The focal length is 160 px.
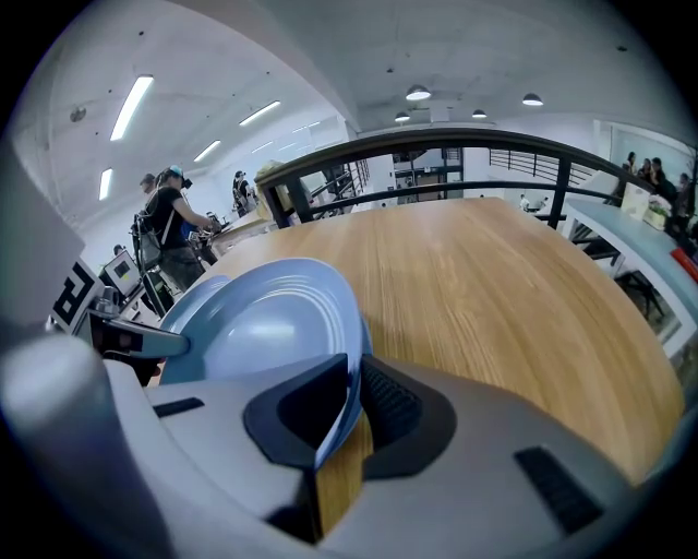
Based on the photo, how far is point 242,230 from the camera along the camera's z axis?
3.783ft

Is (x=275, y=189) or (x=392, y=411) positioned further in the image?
(x=275, y=189)

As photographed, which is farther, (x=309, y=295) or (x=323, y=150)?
(x=323, y=150)

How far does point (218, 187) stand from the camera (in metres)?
4.215

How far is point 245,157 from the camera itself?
12.473 feet

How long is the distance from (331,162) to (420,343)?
692mm

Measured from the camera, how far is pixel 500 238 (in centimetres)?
27.8

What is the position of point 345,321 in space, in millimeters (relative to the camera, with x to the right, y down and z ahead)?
(-8, 39, 136)

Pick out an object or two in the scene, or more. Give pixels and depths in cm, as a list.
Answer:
- dark railing [436,134]: 45.8 cm

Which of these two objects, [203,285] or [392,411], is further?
[203,285]

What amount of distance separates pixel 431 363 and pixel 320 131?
545.3 centimetres

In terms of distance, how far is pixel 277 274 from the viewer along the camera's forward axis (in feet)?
0.644

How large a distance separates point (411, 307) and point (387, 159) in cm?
692.4

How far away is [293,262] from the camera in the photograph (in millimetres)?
188

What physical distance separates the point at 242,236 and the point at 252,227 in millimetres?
146

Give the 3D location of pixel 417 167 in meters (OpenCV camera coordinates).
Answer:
(2.479, -4.269, 5.602)

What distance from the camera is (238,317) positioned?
18.6cm

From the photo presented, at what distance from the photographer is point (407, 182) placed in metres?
6.045
